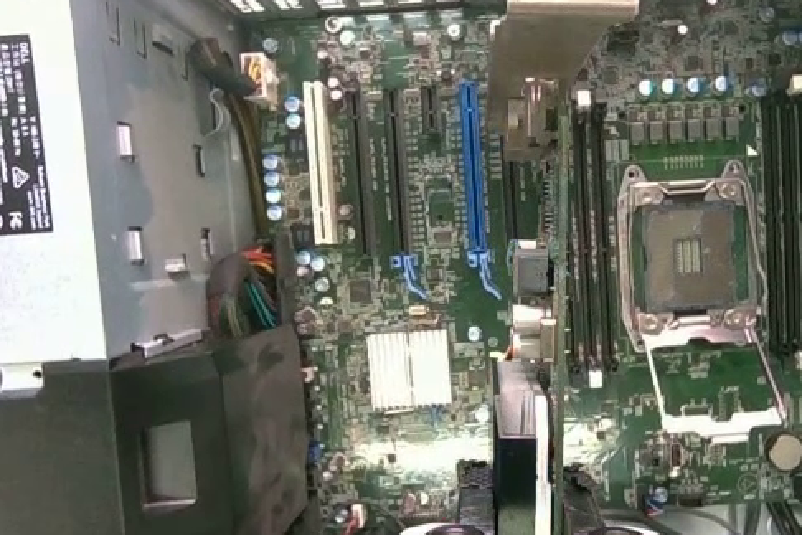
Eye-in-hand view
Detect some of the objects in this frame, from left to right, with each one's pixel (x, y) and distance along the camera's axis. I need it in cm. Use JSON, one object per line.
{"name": "white PCI slot", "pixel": [319, 152], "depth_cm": 34.5}
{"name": "black memory slot", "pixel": [358, 144], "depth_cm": 35.4}
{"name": "black memory slot", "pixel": [396, 157], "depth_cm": 35.5}
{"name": "silver heatsink", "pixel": [406, 370], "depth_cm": 36.0}
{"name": "black memory slot", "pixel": [429, 94], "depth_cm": 34.9}
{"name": "blue PCIe slot", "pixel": [479, 256], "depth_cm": 35.0}
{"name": "black memory slot", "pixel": [583, 306], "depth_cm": 35.9}
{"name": "black memory slot", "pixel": [603, 248], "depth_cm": 35.8}
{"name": "silver CPU socket", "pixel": [690, 260], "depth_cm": 35.9}
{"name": "black memory slot", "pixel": [773, 132], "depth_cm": 35.4}

